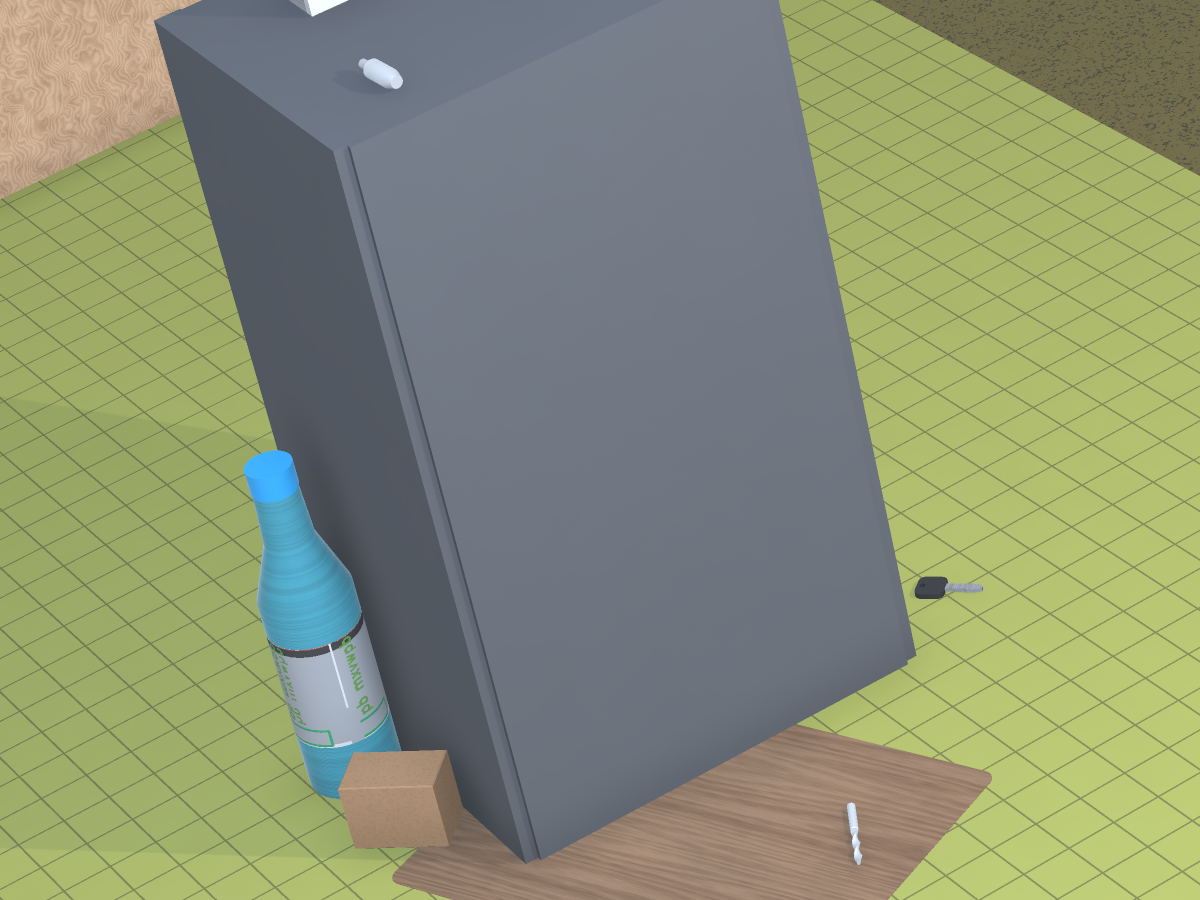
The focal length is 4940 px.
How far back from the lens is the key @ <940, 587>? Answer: That's 3.10 m.
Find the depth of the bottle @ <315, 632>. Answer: Around 2.98 m.
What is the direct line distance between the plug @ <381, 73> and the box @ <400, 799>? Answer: Close to 0.48 m.
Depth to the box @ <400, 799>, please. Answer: About 2.97 m.
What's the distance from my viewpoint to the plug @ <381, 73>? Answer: The depth is 2.73 m.
